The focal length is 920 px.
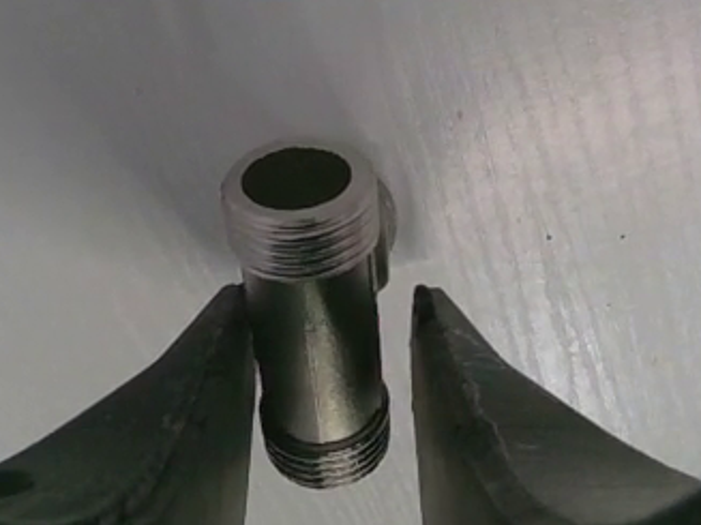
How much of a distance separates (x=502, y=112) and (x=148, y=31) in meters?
0.054

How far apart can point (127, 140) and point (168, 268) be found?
2.6 centimetres

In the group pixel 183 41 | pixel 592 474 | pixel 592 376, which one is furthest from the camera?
pixel 592 376

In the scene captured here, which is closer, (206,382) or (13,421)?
(206,382)

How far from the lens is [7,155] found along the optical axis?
0.466ft

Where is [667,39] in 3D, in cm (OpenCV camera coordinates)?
(4.6, -3.2, 13.2)

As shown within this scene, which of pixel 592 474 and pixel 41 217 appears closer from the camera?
pixel 592 474

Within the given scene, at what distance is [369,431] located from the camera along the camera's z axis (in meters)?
0.137

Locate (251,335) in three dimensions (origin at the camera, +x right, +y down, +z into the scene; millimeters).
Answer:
(-14, 10, 131)

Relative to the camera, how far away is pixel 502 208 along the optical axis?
151mm

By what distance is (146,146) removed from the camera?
5.57 inches

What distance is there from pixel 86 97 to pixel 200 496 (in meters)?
0.073

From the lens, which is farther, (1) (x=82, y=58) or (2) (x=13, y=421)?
(2) (x=13, y=421)

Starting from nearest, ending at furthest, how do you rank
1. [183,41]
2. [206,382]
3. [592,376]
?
[206,382] → [183,41] → [592,376]

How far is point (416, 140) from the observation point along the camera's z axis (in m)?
0.142

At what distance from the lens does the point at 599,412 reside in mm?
185

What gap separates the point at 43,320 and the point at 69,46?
0.056 m

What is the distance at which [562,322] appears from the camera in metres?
0.169

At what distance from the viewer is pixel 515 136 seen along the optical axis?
0.142 meters

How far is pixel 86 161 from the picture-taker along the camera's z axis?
143 millimetres

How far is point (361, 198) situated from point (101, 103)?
4.5cm

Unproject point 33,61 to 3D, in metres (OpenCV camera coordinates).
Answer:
(-0.046, -0.029, 0.131)
